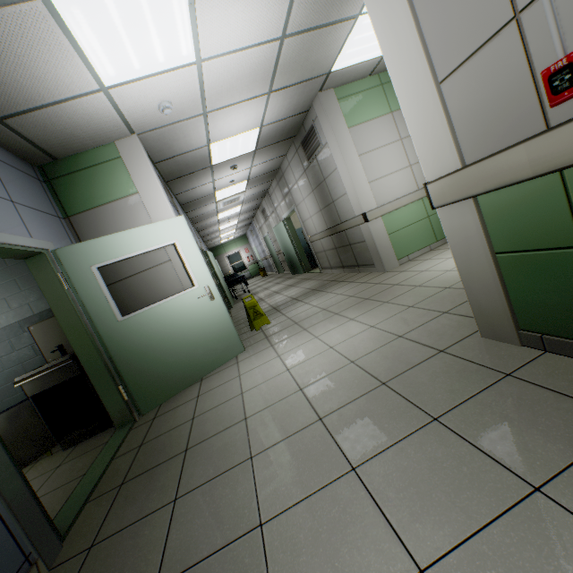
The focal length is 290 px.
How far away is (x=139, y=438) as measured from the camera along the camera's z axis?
9.12 ft

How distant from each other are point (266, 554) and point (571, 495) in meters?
1.14

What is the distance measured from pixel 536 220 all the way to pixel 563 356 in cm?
76

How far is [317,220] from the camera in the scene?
7.32 meters

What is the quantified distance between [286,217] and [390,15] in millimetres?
8149

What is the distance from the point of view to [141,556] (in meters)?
1.44

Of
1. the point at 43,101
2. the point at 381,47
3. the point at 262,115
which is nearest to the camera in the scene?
the point at 381,47

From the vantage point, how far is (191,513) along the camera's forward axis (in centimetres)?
157

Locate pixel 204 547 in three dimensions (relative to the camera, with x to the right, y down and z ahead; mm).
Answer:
(-382, 1217, 1336)

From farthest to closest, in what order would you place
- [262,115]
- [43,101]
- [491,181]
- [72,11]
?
1. [262,115]
2. [43,101]
3. [72,11]
4. [491,181]

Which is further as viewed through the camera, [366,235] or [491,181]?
[366,235]

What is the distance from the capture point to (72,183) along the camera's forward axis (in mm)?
3727

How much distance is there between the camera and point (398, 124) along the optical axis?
17.1 feet

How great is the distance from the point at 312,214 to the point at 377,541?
7017 mm

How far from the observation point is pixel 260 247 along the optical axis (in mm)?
18094

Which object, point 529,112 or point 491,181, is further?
point 491,181

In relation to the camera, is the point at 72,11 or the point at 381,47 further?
the point at 72,11

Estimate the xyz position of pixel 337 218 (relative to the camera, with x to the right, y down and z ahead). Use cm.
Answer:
(111, -146, 618)

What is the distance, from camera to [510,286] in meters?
1.68

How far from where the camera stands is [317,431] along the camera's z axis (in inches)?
70.4

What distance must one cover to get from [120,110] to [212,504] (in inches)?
155

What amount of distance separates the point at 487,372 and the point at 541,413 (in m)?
0.39

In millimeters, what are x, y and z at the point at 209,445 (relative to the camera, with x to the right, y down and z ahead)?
(-573, 1190, 2145)
